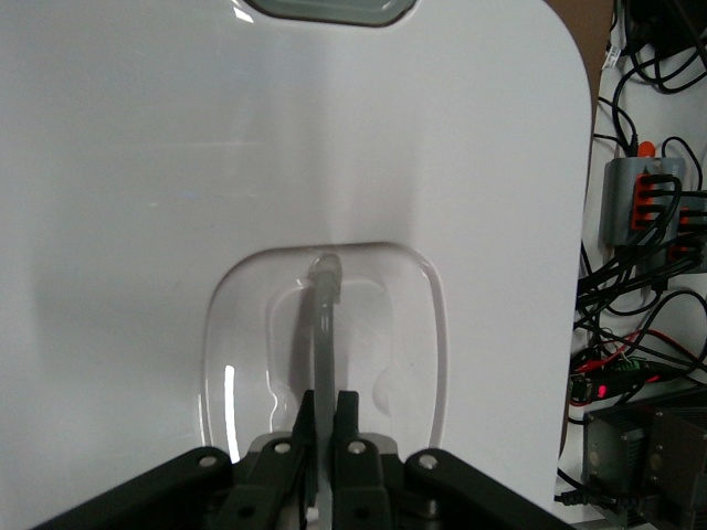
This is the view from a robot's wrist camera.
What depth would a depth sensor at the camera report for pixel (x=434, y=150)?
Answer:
approximately 16.0cm
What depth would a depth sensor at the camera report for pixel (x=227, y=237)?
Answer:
approximately 14.5cm
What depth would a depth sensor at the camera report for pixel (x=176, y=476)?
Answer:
approximately 10.4cm
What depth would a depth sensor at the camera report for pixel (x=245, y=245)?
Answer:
approximately 14.7cm
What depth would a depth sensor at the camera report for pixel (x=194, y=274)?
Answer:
approximately 14.4cm
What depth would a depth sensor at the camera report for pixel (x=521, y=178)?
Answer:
approximately 17.1cm
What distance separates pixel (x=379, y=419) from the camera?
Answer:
approximately 17.6cm
